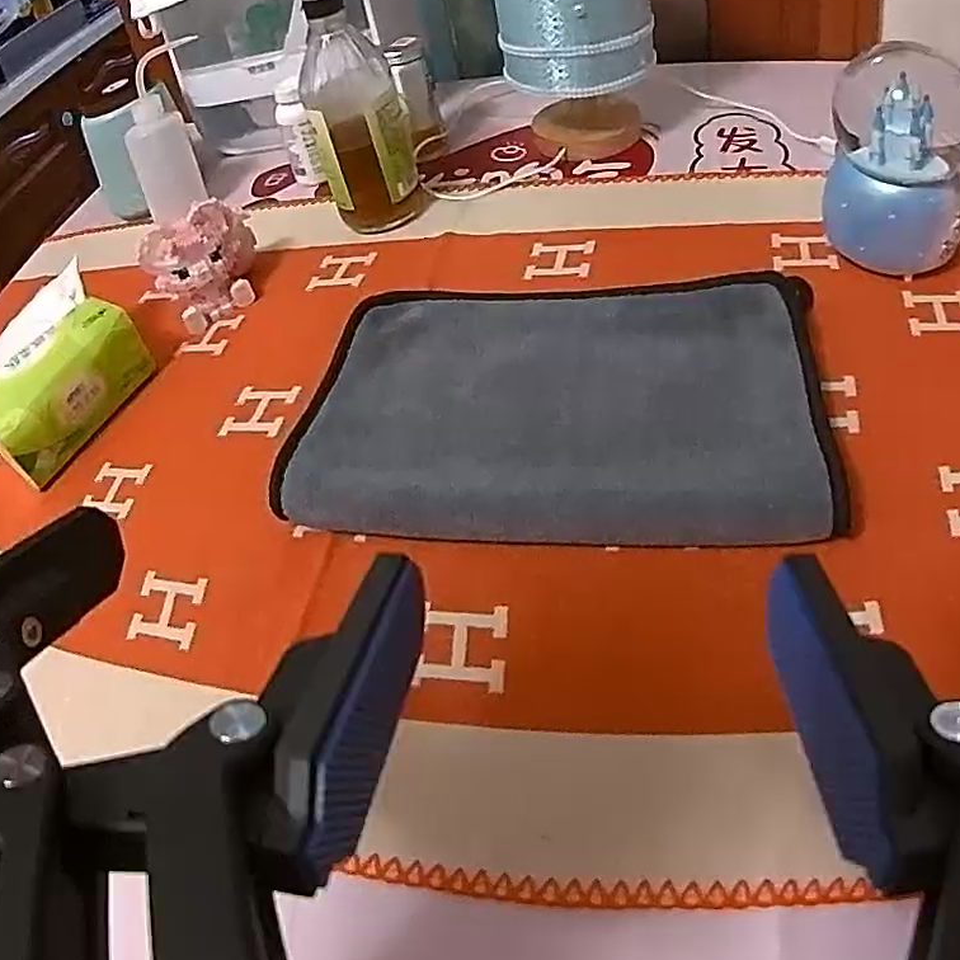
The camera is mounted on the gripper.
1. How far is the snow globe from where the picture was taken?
447 millimetres
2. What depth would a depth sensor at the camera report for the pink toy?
522 millimetres
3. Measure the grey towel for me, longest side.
290 millimetres
